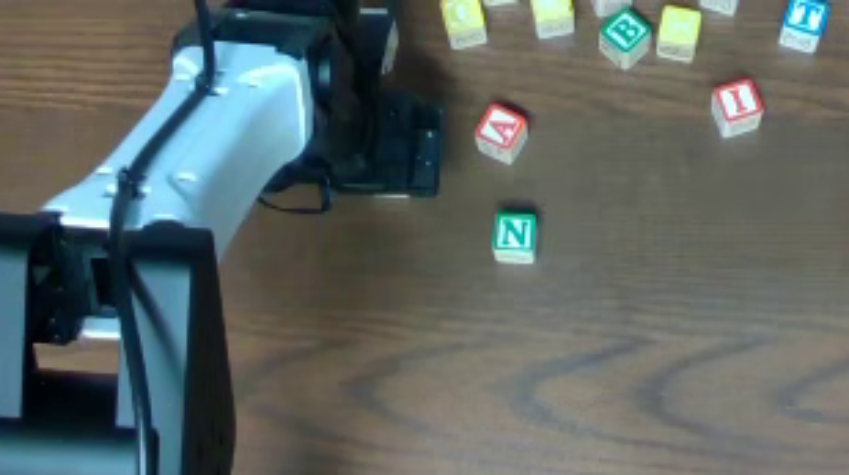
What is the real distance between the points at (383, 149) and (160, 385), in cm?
37.9
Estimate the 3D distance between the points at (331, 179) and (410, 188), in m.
0.053
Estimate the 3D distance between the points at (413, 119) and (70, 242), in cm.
36.3
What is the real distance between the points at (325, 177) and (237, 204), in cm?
25.2
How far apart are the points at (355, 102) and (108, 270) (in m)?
0.301
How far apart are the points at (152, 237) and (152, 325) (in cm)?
3.4
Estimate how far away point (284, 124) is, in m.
0.626
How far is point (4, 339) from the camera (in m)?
0.467
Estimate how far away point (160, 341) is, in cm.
46.5
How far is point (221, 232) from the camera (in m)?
0.554
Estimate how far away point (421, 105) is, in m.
0.864
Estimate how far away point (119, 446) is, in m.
0.471
